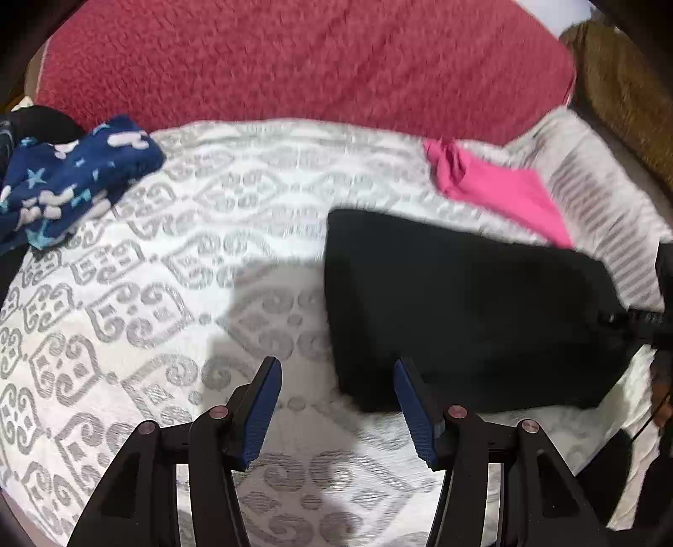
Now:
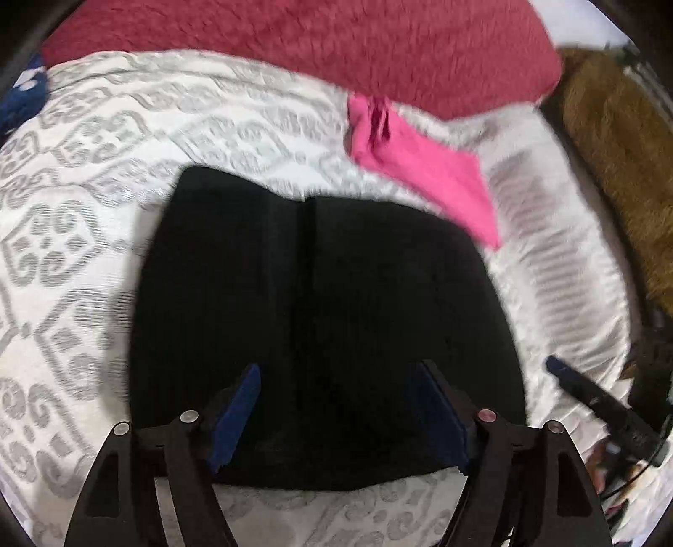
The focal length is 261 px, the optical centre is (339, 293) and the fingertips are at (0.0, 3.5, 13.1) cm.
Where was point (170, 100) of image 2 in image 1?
[293, 161]
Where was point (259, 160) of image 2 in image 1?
[378, 202]
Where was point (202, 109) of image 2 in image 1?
[319, 166]
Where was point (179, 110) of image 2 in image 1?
[300, 168]
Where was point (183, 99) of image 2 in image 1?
[301, 160]
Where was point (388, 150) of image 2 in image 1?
[466, 181]
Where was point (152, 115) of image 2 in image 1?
[281, 172]
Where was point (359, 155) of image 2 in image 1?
[447, 189]
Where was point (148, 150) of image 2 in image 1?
[290, 198]
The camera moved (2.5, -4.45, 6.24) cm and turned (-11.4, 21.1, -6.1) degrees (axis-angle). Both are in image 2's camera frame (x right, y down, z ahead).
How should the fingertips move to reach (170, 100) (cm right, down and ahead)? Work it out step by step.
In image 1: (293, 161)
Lens distortion: too large to triangulate
Depth ≈ 14.7 cm
Right of the camera ≈ -15.2 cm
Down from the camera ≈ -17.4 cm
Offset = (right, down, depth) − fingertips = (-15.2, -17.4, 14.7) − (0.0, 3.5, 13.1) = (-15.2, -20.9, 1.6) cm
Between the fingers? no
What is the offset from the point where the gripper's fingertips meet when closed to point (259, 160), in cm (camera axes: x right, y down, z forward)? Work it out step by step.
In image 1: (378, 202)
Lens distortion: too large to triangulate
Depth ≈ 18.4 cm
Right of the camera ≈ -6.5 cm
Down from the camera ≈ -10.7 cm
Offset = (right, down, depth) − fingertips = (-6.5, -10.7, 18.4) − (0.0, 3.5, 13.1) = (-6.5, -14.2, 5.3) cm
Between the fingers? no
